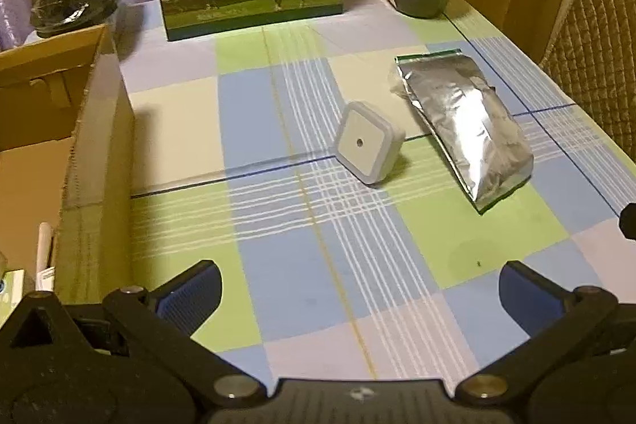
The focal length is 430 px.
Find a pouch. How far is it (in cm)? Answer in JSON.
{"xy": [463, 124], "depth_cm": 41.2}
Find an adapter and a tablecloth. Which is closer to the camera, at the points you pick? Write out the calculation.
Adapter: at (368, 142), depth ~ 39.1 cm
Tablecloth: at (312, 272), depth ~ 33.4 cm
Comparison: 33.4 < 39.1
Closer: tablecloth
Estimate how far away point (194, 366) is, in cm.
6.4
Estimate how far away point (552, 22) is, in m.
1.06
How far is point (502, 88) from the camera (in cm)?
53.1
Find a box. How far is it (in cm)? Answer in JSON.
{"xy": [27, 141], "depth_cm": 39.3}
